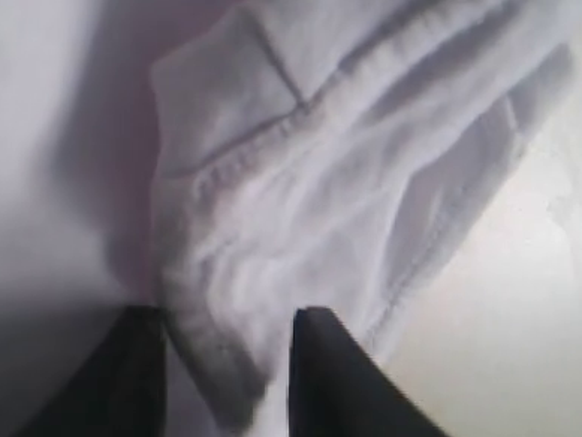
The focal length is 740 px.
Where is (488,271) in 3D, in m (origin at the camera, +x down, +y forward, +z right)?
(0.015, 0.216, 0.055)

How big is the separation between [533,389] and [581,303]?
0.103 ft

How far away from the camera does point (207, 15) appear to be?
0.14m

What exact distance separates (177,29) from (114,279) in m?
0.05

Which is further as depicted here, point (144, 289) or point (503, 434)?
point (503, 434)

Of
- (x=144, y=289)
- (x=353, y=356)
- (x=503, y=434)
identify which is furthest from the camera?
(x=503, y=434)

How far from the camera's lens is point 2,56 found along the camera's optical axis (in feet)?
0.40

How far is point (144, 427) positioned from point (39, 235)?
53mm

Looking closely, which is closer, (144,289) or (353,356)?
(353,356)

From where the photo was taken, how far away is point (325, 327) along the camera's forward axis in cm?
11.1

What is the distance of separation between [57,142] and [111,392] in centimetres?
5.9

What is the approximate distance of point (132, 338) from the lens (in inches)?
4.03

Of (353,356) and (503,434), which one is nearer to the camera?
(353,356)

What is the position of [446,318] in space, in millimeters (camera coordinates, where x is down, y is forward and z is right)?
(27, 212, 43)

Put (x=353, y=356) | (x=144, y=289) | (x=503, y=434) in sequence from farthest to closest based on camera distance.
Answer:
(x=503, y=434)
(x=144, y=289)
(x=353, y=356)

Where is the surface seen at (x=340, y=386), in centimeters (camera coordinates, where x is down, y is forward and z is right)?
(2.0, 9.4, 0.6)

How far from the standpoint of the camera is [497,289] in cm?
22.1

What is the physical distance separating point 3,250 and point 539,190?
0.15 meters

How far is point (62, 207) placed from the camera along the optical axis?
5.34 inches

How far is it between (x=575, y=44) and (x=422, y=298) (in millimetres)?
81

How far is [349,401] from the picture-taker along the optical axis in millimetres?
90

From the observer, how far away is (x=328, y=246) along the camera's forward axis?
6.52 inches

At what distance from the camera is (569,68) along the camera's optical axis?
8.13 inches
